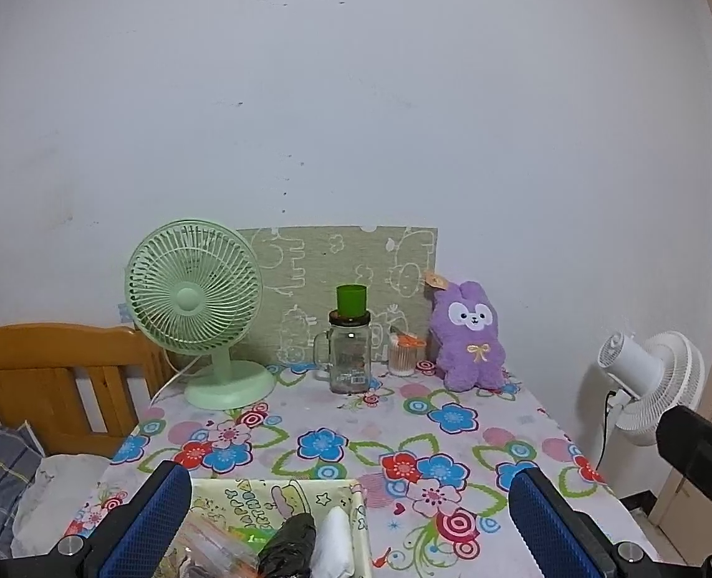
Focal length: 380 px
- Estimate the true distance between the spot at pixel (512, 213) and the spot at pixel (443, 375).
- 37.8 cm
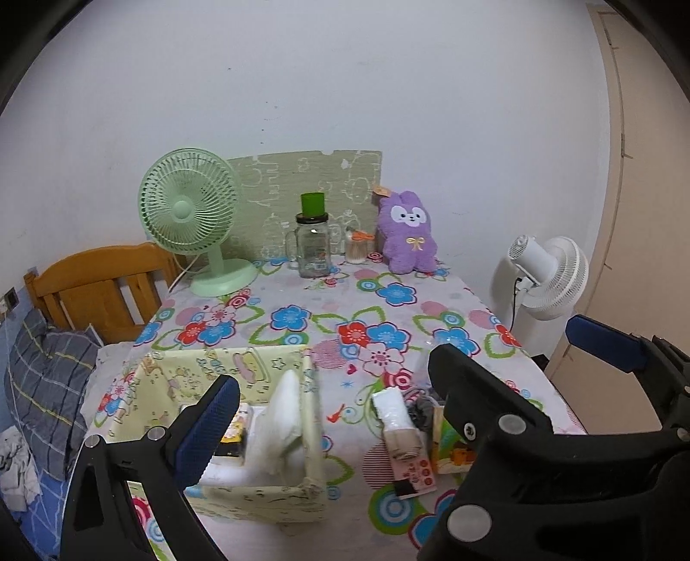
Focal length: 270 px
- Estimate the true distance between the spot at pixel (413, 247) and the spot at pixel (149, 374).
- 56.9 cm
